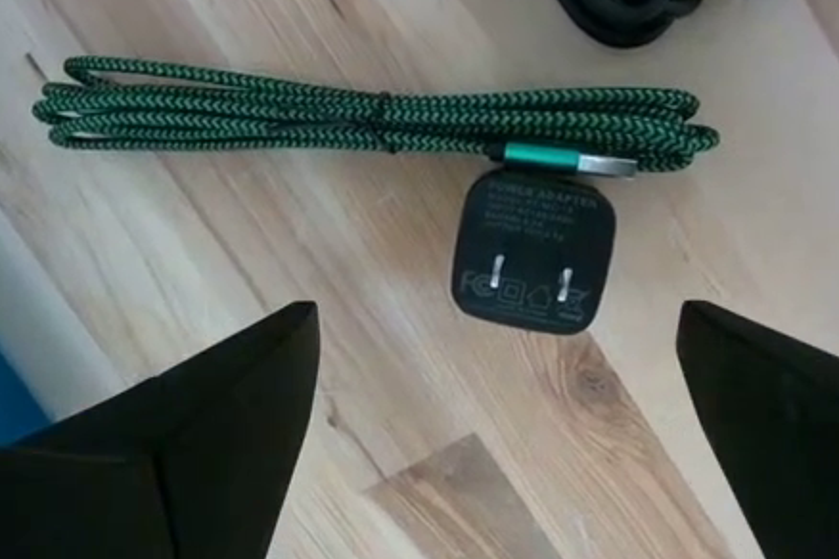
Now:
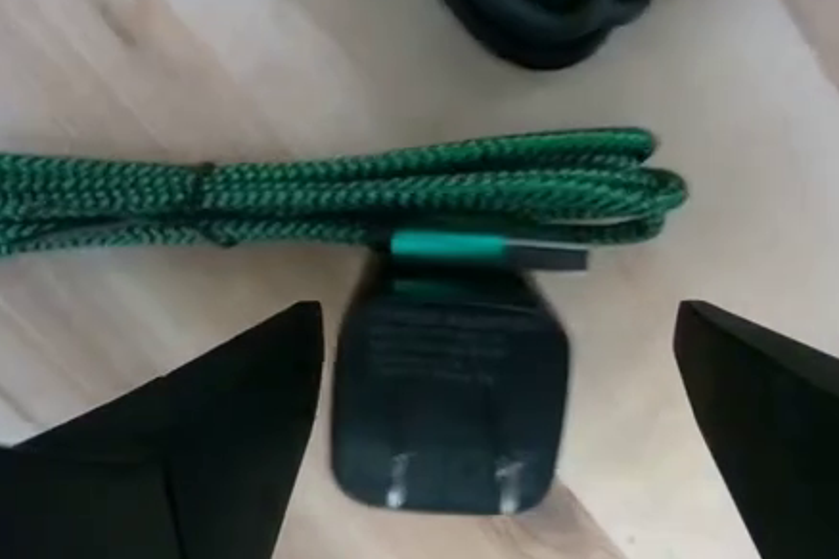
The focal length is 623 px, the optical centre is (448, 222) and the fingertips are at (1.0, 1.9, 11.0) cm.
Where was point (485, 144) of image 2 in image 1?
[573, 92]
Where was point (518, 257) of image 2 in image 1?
[587, 164]
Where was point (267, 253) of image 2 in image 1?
[415, 167]
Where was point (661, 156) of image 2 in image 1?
[702, 117]
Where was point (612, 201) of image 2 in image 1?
[657, 134]
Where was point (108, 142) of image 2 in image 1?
[319, 79]
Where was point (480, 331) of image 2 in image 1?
[558, 204]
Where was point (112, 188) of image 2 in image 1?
[325, 103]
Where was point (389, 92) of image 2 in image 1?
[510, 58]
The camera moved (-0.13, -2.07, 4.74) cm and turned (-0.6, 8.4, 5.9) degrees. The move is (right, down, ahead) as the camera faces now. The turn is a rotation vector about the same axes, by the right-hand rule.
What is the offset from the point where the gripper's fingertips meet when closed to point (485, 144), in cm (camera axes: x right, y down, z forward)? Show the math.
Match in image 1: (573, 92)
Lens distortion: small
Corrected for the turn = (573, 92) rotated by (0.6, -8.4, -5.9) degrees = (466, 80)
Parallax in y = 80 - 144 = -64 px
Pixels from centre = 80 - 222 = -142 px
Depth = (focal length * move down - pixels from centre * move ahead) / parallax = (623 * (-2.07) - (-142) * 4.74) / (-64) = (-1289.61 - (-673.08)) / (-64) = -616.53 / (-64) = 9.6 cm
Right of the camera = (x - centre x) * depth / focal length = (485 - 448) * 9.6 / 623 = 0.6 cm
Down from the camera = (y - centre y) * depth / focal length = (144 - 222) * 9.6 / 623 = -1.2 cm
From the fingertips = (right, down, depth) - fingertips = (0.6, -1.2, 9.6) - (1.0, 1.9, 11.0) = (-0.4, -3.1, -1.4) cm
Is that point where the fingertips would close? no
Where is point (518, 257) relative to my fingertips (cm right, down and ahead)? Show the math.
Match in image 1: (587, 164)
Lens distortion: small
Corrected for the turn = (587, 164) rotated by (0.6, -8.4, -5.9) degrees = (487, 150)
Parallax in y = 150 - 257 = -107 px
Pixels from centre = 150 - 222 = -72 px
Depth = (focal length * move down - pixels from centre * move ahead) / parallax = (623 * (-2.07) - (-72) * 4.74) / (-107) = (-1289.61 - (-341.28)) / (-107) = -948.33 / (-107) = 8.9 cm
Right of the camera = (x - centre x) * depth / focal length = (518 - 448) * 8.9 / 623 = 1.0 cm
Down from the camera = (y - centre y) * depth / focal length = (257 - 222) * 8.9 / 623 = 0.5 cm
From the fingertips = (right, down, depth) - fingertips = (1.0, 0.5, 8.9) - (1.0, 1.9, 11.0) = (0.0, -1.4, -2.1) cm
Is that point where the fingertips would close? no
